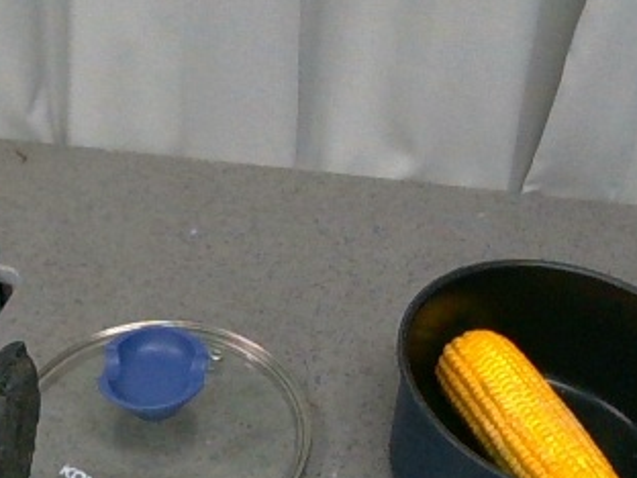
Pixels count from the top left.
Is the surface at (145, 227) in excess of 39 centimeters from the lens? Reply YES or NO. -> YES.
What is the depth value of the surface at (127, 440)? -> Approximately 45.4 centimeters.
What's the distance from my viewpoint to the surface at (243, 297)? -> Approximately 57.0 centimeters.
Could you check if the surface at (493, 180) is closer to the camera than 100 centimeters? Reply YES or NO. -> YES.
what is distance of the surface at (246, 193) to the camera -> Approximately 68.2 centimeters.
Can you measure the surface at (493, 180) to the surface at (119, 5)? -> Approximately 34.6 centimeters.
